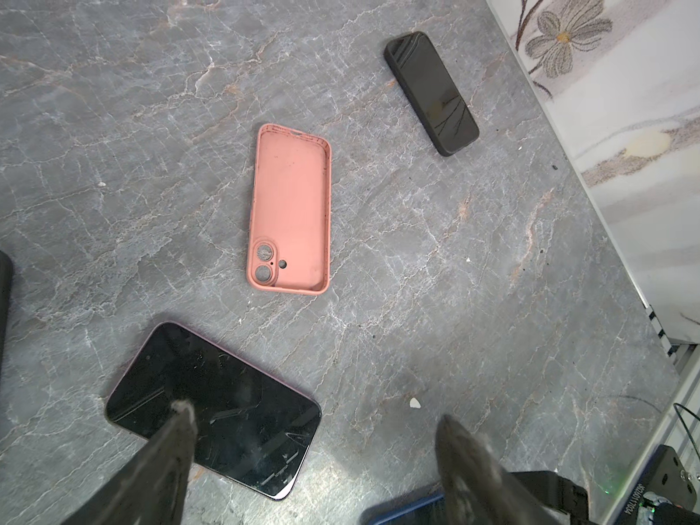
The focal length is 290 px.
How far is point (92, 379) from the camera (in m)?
0.202
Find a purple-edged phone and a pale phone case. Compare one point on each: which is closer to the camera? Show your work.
Purple-edged phone: pixel (257, 420), depth ≈ 22.5 cm
Pale phone case: pixel (292, 179), depth ≈ 28.3 cm
Depths: 22.5 < 28.3
Answer: purple-edged phone
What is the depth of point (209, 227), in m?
0.249
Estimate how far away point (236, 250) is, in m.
0.253
